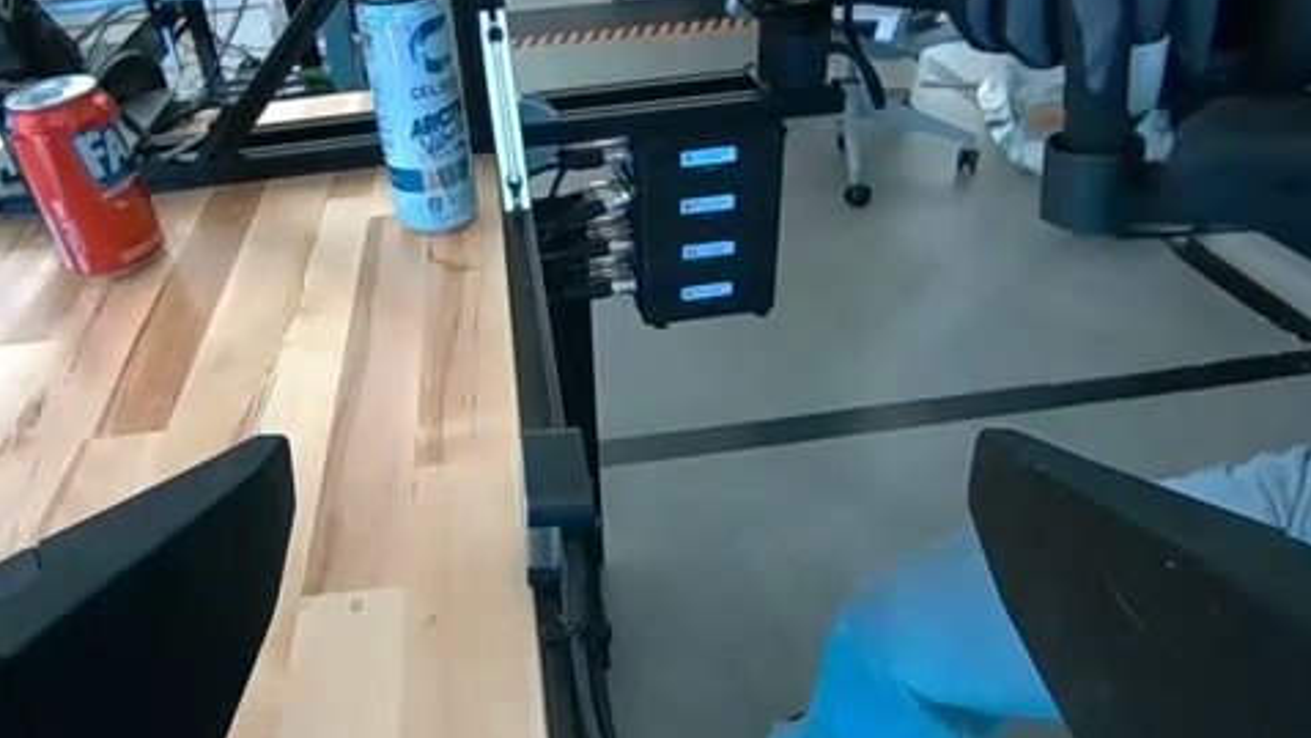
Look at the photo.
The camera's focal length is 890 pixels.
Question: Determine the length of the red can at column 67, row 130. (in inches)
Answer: 5.0

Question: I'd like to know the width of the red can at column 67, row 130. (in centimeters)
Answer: 6.5

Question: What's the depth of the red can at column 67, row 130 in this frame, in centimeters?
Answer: 54.6

